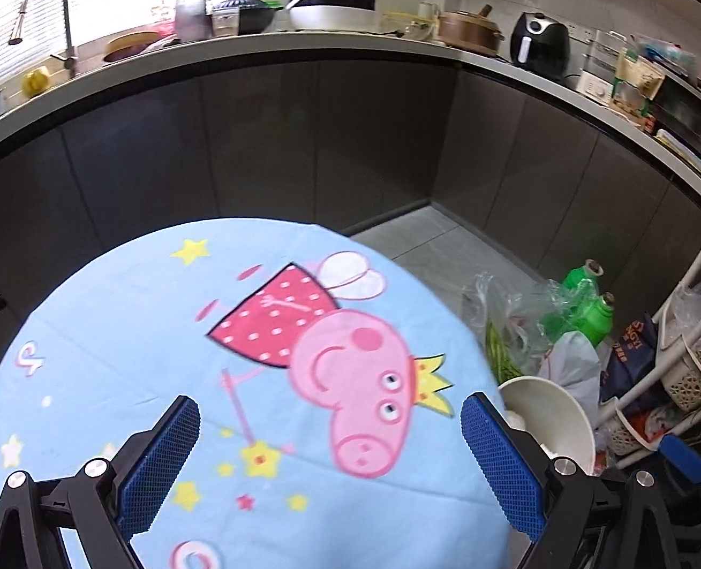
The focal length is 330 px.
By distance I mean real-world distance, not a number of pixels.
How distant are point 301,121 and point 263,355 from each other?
2.566 ft

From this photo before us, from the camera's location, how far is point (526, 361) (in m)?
0.872

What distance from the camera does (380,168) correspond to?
119.6 centimetres

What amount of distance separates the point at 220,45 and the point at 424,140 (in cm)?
90.5

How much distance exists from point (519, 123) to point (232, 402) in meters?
1.287

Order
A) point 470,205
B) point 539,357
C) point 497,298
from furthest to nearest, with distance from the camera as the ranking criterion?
point 470,205, point 497,298, point 539,357

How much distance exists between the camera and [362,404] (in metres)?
0.254

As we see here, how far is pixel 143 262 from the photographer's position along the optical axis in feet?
1.146

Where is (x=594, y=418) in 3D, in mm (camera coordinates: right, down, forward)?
(690, 353, 674)

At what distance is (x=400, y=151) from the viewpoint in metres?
1.205

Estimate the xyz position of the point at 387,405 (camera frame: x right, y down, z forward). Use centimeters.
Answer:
(3.1, 9.8, 25.5)

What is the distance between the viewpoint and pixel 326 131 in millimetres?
928

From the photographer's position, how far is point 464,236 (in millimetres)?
1433

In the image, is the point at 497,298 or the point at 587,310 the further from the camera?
the point at 497,298

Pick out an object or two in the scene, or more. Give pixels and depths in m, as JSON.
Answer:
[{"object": "light blue cartoon-pig cloth", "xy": [138, 336], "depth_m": 0.276}]

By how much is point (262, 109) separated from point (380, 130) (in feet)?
1.524

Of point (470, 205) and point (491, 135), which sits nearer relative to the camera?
point (491, 135)

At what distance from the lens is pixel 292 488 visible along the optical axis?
19.9cm
